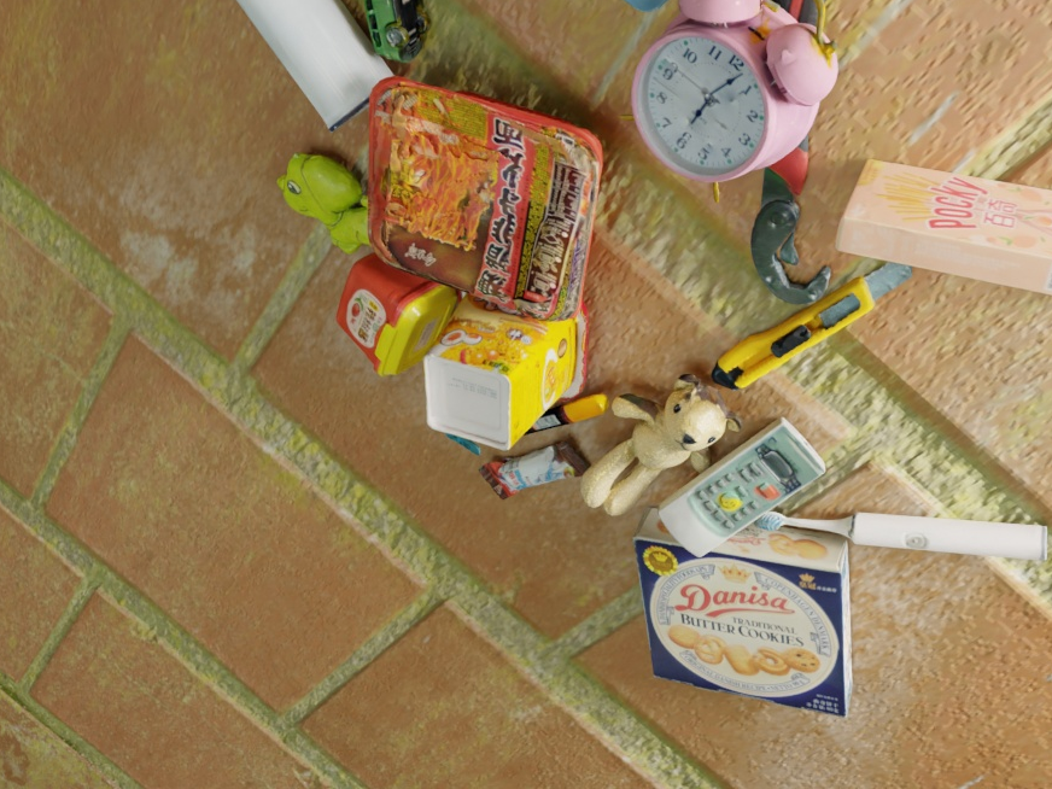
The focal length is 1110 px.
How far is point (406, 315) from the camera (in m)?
0.91
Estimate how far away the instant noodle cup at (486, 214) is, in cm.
84.0
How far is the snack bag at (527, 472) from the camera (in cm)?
101.8
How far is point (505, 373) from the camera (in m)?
0.84
